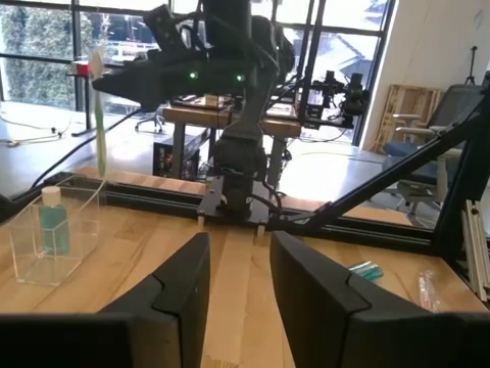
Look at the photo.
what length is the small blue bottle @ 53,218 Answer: approx. 3.6 inches
